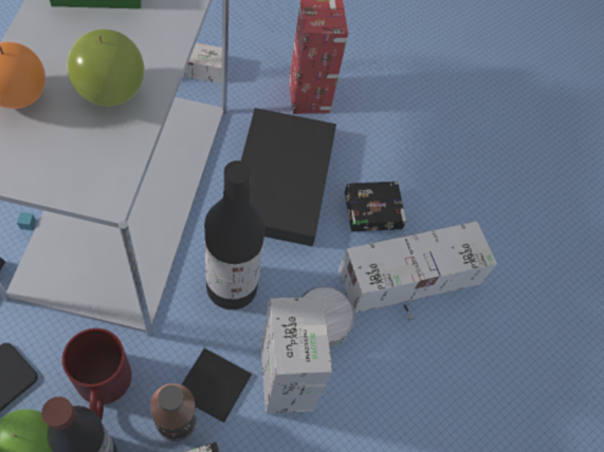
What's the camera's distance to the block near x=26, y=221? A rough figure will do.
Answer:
99 cm.
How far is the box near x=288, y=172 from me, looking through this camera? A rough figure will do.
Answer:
That's 107 cm.
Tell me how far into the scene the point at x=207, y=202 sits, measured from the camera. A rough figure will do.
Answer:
Looks like 106 cm.
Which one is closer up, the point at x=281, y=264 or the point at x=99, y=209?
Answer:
Going with the point at x=99, y=209.
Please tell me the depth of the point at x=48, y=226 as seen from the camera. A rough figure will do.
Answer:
Estimated at 100 cm.
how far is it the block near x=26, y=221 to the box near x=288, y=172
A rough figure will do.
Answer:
The distance is about 40 cm.
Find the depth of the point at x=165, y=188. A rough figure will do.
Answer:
That's 105 cm.
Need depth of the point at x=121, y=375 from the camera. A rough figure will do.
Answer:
Looks like 84 cm.
